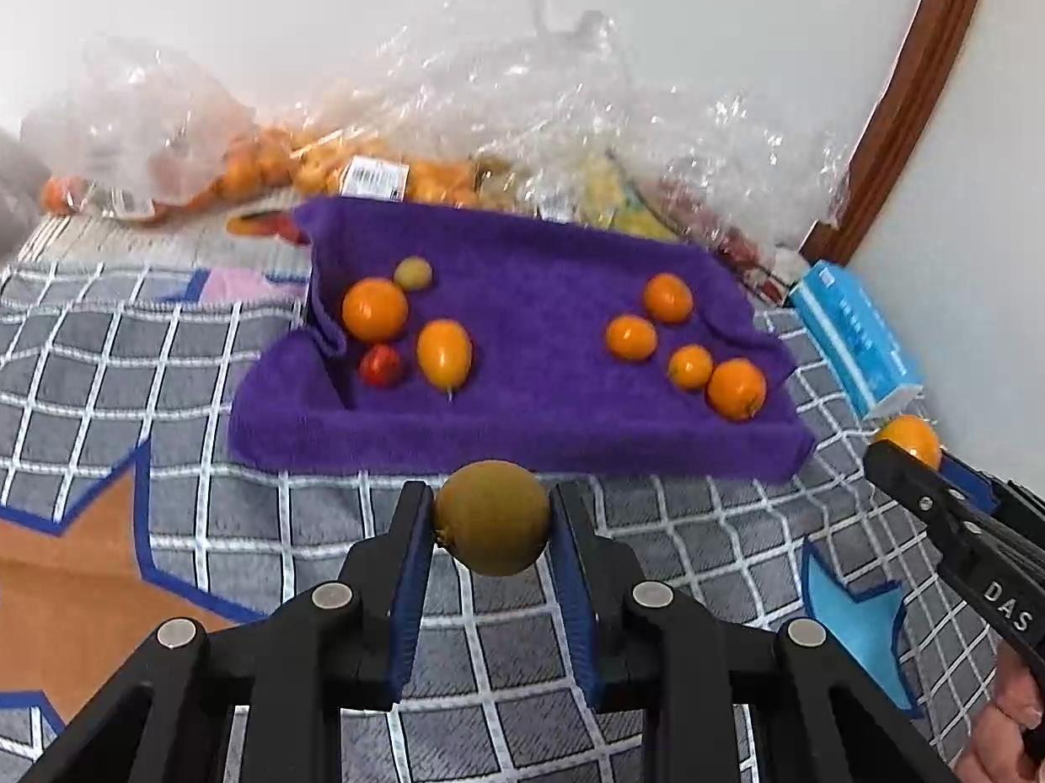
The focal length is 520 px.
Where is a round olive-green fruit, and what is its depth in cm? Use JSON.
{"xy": [492, 516], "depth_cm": 10.6}
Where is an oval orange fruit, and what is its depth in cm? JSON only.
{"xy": [446, 352], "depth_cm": 29.4}
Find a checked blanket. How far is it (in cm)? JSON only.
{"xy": [77, 371], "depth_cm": 24.2}
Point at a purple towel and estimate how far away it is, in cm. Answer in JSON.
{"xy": [541, 304], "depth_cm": 38.4}
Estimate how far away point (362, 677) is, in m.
0.06
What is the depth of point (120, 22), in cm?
31.6
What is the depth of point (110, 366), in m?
0.26
